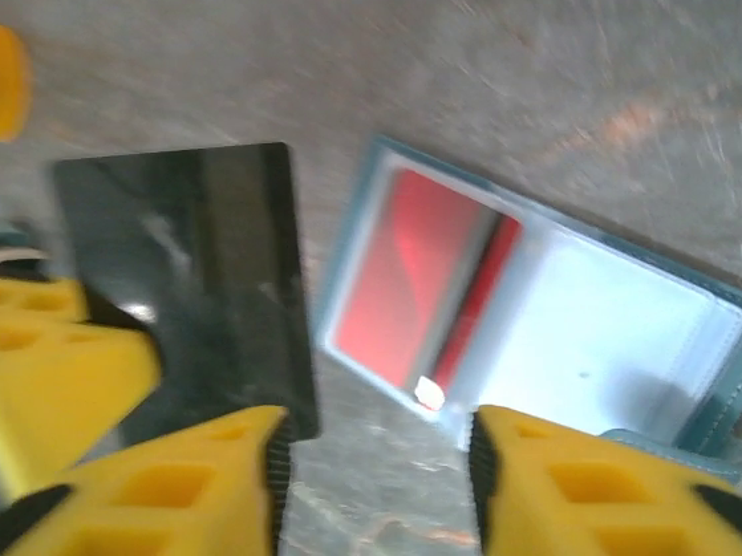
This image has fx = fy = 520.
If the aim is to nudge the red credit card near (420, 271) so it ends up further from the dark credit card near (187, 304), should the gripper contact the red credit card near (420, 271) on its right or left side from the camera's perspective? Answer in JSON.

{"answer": "left"}

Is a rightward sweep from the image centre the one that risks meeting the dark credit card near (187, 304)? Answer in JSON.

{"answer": "no"}

